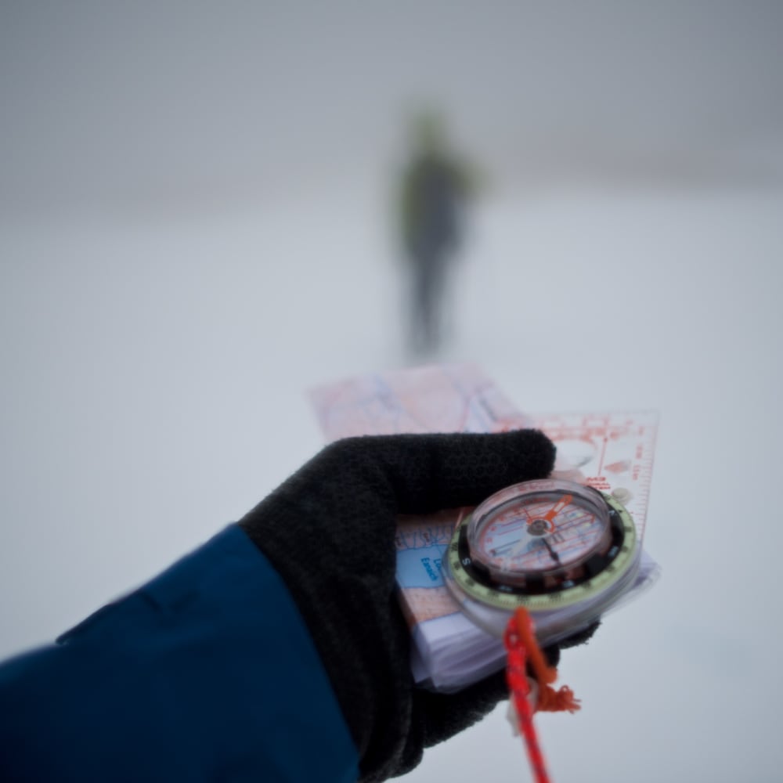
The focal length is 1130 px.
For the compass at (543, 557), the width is 6 centimeters.
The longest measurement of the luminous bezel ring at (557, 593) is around 6 centimeters.
